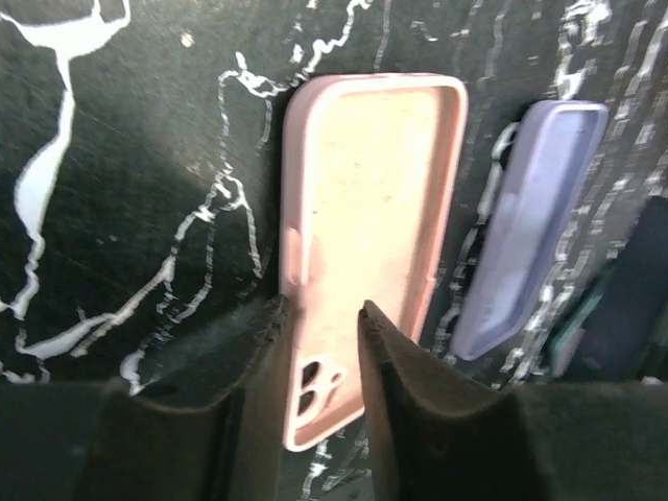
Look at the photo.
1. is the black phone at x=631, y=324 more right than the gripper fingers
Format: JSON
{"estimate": true}
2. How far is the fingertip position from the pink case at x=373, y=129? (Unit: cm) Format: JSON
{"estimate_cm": 6.1}
